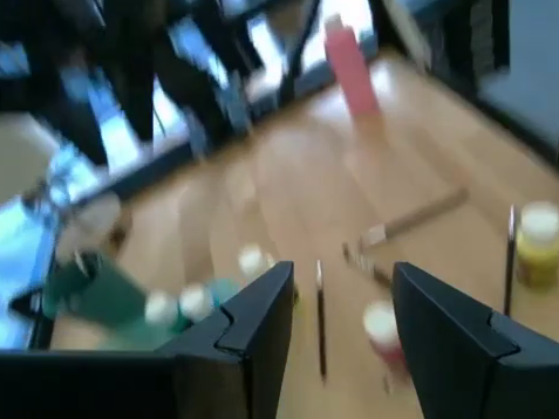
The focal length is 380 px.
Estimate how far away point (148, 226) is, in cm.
66.0
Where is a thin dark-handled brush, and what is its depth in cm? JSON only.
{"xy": [320, 283], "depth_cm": 44.7}
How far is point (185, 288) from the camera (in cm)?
53.1
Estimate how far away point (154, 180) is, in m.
0.742
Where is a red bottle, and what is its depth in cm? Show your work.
Pixel: (346, 57)
Edge pixels: (334, 72), (364, 60)
Span in pixels = √((364 - 334)² + (72 - 60)²) = 32 px
Real span ≈ 4.8 cm
Depth = focal length · real span / span in pixels = 380 · 4.8 / 32 = 57.0 cm
